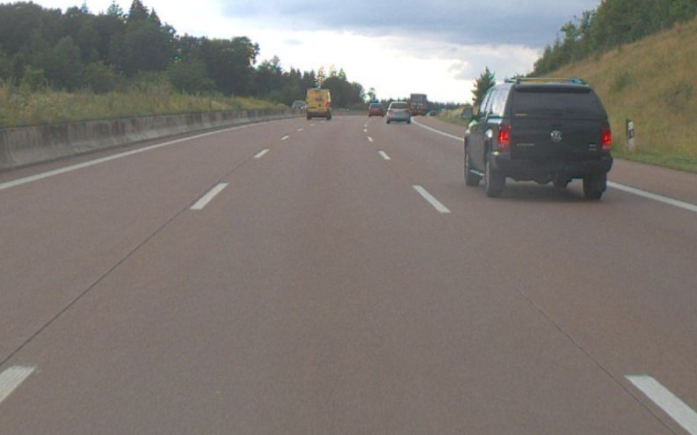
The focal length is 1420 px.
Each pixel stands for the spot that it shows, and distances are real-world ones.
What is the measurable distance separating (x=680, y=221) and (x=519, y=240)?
11.7 ft

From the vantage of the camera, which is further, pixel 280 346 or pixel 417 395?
pixel 280 346

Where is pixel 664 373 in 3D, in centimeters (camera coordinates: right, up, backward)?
(178, -83, -815)

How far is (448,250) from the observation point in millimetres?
14561

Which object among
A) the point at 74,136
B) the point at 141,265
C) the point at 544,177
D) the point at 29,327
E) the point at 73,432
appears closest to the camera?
the point at 73,432

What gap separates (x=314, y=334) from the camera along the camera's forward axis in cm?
930

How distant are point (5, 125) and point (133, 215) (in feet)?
41.6

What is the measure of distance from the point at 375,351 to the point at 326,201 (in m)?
12.6

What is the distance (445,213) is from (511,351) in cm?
1046

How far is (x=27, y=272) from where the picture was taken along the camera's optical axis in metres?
12.4

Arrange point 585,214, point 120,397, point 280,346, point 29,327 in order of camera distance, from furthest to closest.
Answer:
1. point 585,214
2. point 29,327
3. point 280,346
4. point 120,397

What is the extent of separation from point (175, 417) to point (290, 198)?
14919mm

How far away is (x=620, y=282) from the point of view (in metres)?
12.2

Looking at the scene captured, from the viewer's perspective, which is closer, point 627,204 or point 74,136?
point 627,204

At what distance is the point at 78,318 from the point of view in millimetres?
9791

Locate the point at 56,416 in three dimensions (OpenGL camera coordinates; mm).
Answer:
(-1402, -909, -6903)

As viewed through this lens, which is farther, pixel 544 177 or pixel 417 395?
pixel 544 177

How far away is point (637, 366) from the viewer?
8.34 metres

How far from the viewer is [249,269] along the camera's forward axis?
500 inches

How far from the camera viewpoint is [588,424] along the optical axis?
6834 millimetres

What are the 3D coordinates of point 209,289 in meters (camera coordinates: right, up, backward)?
(-1.11, -0.54, -11.40)

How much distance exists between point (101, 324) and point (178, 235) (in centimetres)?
604

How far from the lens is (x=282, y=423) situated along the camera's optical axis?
6.78 metres
